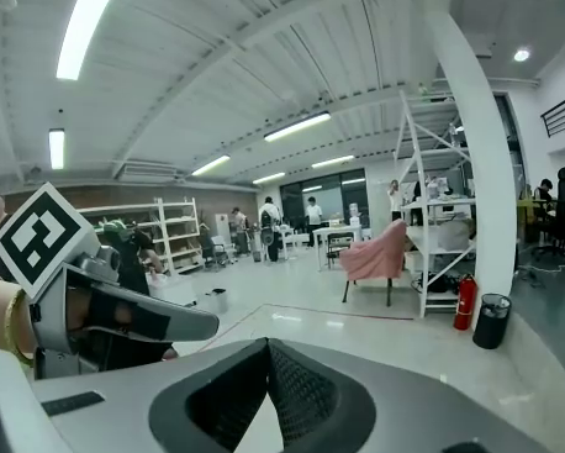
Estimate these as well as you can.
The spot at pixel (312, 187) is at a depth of 5104mm.
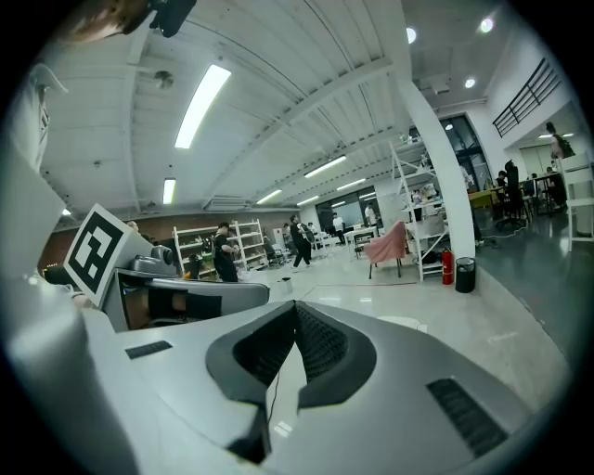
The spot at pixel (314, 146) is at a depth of 2755mm.
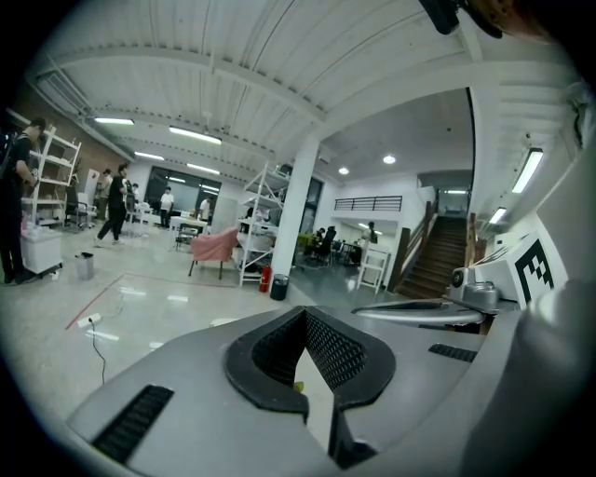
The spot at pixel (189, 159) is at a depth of 3602mm.
